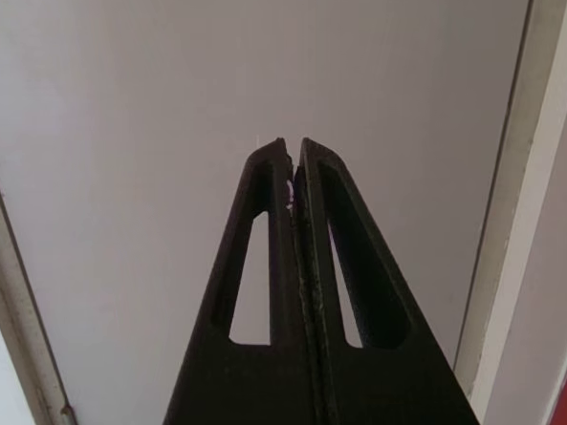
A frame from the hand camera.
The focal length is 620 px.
Judge whether the white panel at (216, 26) lies more than 10 inches away from the camera.
A. Yes
B. No
A
how far away is the white panel at (216, 26) from the point at (149, 133)
A. 5 inches
B. 3 inches
A
Work out which of the point at (99, 314) and the point at (149, 133) is closer to the camera.
A. the point at (149, 133)
B. the point at (99, 314)
A
Please tell me whether the point at (556, 320) or the point at (356, 40) is farther from the camera.
A. the point at (556, 320)
B. the point at (356, 40)
A
Can you tell if the point at (68, 298) is closer to the camera than the point at (555, 32)?
A. No
B. Yes
A
What's the distance from my viewpoint to the point at (188, 174)?
A. 226 inches
B. 24 inches
C. 51 inches
D. 107 inches
B
Checking: how far is the point at (68, 298) from the point at (356, 40)?
A. 8 inches
B. 16 inches
C. 3 inches
B
